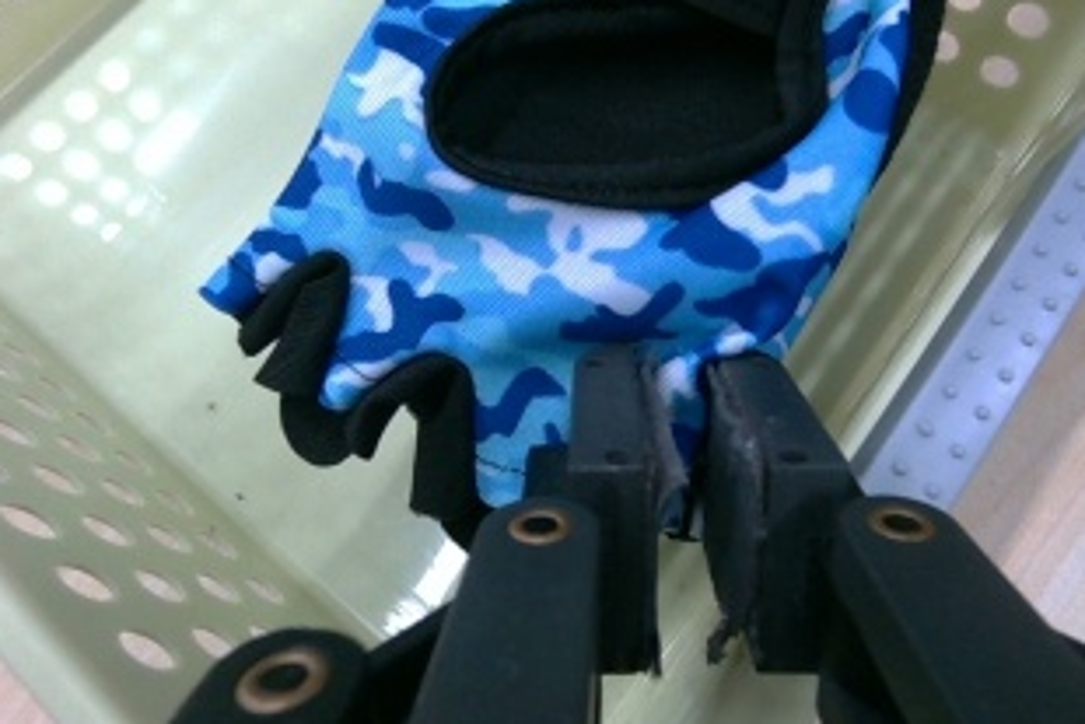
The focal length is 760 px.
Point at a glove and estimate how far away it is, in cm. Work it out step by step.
Position in the image: (607, 194)
Endpoints: (364, 33), (806, 309)
Apparent size = √((806 - 364)² + (309 - 33)²) = 521 px
Physical size ≈ 6.6 cm
Distance = focal length · physical size / apparent size = 760 · 6.6 / 521 = 9.6 cm
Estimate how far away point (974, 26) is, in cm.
17.6
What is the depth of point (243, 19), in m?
0.24
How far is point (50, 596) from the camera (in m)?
0.10
